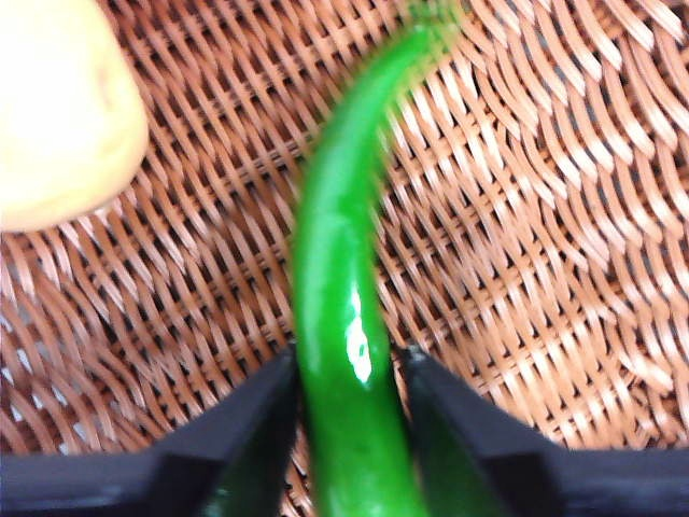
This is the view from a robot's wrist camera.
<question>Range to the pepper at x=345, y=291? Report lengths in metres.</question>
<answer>0.111m.</answer>
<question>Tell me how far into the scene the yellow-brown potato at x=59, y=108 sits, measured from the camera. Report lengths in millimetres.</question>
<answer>100mm.</answer>
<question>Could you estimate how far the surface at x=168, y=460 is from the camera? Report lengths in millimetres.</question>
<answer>67mm.</answer>
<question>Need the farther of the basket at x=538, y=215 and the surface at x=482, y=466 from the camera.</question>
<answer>The basket at x=538, y=215.</answer>
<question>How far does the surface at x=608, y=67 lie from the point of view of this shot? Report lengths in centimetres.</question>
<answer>11.6cm.</answer>
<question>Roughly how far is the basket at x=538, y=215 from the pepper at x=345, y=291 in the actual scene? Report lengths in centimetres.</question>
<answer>6.8cm.</answer>
